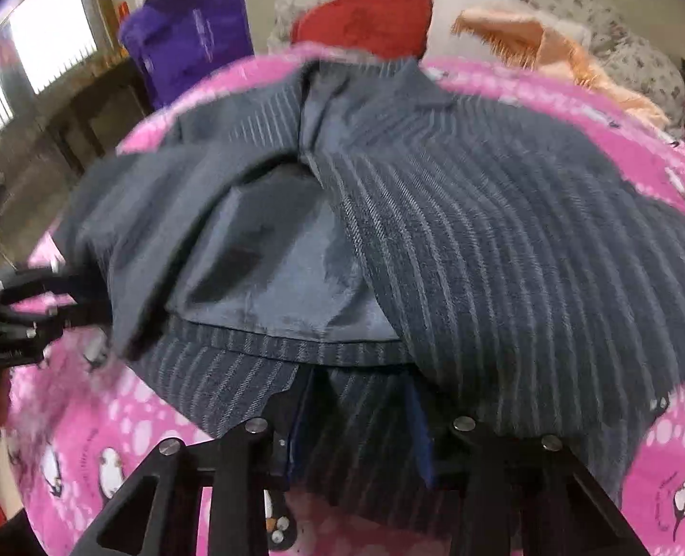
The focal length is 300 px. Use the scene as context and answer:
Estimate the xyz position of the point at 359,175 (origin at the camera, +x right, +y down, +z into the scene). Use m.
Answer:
(0.006, -0.040, 0.109)

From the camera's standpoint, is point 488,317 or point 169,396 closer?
point 488,317

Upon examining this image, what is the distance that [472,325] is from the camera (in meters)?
0.088

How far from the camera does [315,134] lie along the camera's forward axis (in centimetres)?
21.0

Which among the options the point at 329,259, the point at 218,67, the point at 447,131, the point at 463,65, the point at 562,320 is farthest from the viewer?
the point at 218,67

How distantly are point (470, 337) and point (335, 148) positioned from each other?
0.167 meters

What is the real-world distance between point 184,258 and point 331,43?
2.440 ft

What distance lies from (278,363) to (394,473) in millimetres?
63

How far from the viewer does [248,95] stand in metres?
0.259

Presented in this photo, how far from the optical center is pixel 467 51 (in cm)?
45.3

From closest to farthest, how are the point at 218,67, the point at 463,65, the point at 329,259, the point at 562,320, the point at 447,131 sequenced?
the point at 562,320, the point at 329,259, the point at 447,131, the point at 463,65, the point at 218,67

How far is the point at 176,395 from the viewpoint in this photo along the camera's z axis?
121mm

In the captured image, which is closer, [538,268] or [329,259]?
[538,268]

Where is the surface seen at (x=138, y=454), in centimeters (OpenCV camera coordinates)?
(-12.4, 10.2, 12.0)

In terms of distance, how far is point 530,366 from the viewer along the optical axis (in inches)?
3.24

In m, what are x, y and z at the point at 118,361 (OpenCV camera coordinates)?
(-0.163, 0.057, 0.162)

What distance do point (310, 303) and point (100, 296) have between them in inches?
6.33

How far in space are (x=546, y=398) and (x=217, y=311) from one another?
0.136 meters

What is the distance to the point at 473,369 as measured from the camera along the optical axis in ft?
0.292

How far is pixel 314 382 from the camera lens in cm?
10.5

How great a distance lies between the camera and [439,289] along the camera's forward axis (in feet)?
0.299

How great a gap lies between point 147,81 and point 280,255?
0.738 metres

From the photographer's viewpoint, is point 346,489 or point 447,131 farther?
point 447,131
